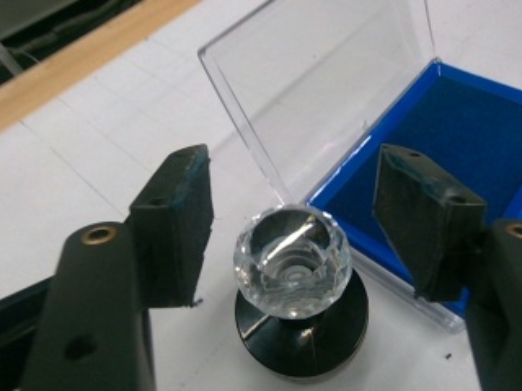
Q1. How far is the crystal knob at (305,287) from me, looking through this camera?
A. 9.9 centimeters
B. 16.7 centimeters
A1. A

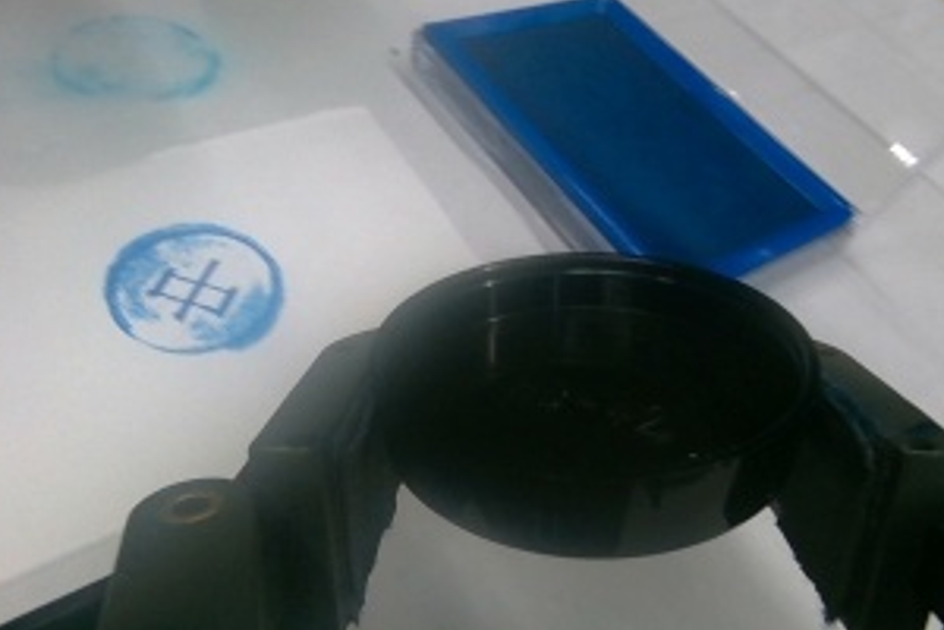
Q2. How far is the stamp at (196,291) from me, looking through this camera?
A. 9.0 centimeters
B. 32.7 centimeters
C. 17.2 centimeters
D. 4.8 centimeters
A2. C

